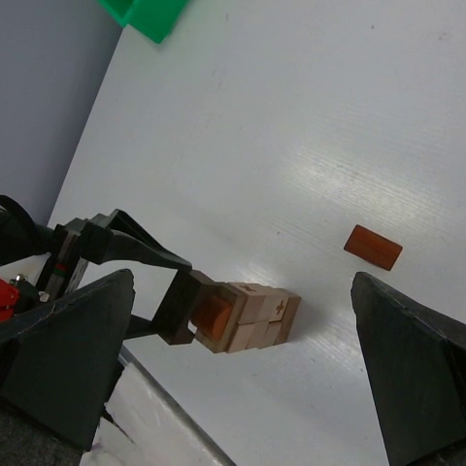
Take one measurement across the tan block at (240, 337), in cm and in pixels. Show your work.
Real size ≈ 2.8 cm
Endpoints: (236, 350), (246, 324)
Apparent size = √((246 - 236)² + (350 - 324)²) = 28 px
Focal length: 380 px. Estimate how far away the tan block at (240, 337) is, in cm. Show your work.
Distance = focal length × real size / apparent size = 380 × 2.8 / 28 = 38.0 cm
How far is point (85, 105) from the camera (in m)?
0.767
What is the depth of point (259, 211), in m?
0.502
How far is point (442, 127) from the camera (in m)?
0.394
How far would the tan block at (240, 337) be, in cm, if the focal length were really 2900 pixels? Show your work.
Distance = focal length × real size / apparent size = 2900 × 2.8 / 28 = 290.0 cm
